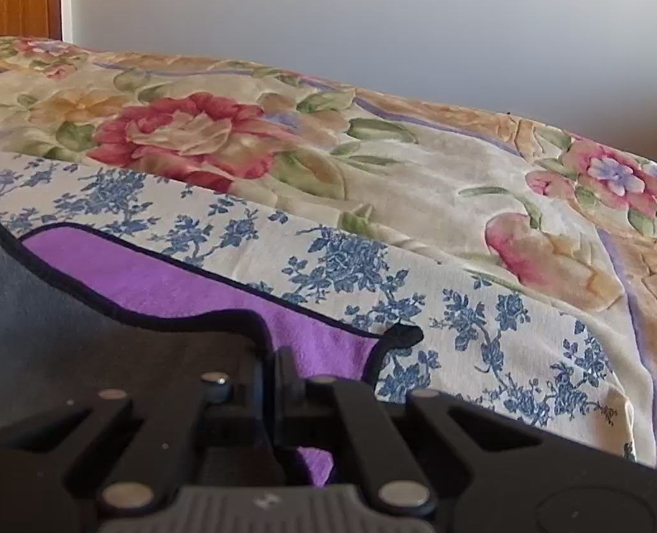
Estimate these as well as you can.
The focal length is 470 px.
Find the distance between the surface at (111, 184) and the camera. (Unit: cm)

40.0

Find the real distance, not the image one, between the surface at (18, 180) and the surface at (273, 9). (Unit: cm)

125.1

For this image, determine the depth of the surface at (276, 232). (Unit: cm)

37.4

